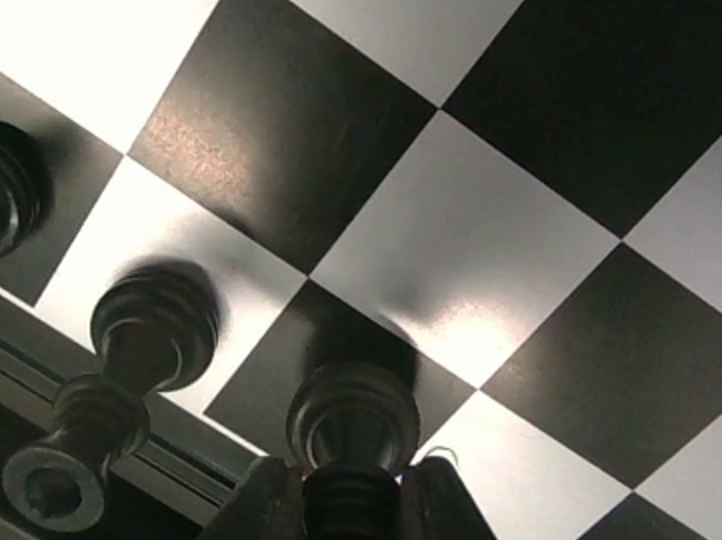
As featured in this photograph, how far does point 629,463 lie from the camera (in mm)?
126

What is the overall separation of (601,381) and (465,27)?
57mm

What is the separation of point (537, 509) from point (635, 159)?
61 mm

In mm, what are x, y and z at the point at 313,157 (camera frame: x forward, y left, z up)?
(108, 7, 16)

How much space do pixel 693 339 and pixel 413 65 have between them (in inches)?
2.26

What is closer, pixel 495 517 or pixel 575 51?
pixel 575 51

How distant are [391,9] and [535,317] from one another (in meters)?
0.049

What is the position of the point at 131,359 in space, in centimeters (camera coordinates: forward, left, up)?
(10.7, 3.1, -1.2)

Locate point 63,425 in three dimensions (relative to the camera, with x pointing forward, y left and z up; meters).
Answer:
(0.093, 0.035, -0.018)

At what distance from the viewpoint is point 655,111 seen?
0.332 ft

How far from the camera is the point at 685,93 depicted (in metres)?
0.100

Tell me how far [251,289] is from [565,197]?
0.047 m

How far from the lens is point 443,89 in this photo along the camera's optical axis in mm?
102

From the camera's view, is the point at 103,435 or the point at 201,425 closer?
the point at 103,435

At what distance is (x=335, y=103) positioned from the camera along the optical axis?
10.4 centimetres

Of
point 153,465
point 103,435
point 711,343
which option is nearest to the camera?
point 103,435

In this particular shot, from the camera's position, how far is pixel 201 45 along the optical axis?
0.336ft

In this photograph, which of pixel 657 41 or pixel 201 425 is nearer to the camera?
pixel 657 41

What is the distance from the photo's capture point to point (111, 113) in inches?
4.24

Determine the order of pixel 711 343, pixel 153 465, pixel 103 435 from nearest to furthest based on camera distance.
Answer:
pixel 103 435 < pixel 711 343 < pixel 153 465

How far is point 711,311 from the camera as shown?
0.113 meters

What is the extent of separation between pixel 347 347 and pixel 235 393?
0.021 m

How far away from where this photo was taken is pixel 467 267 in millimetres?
113
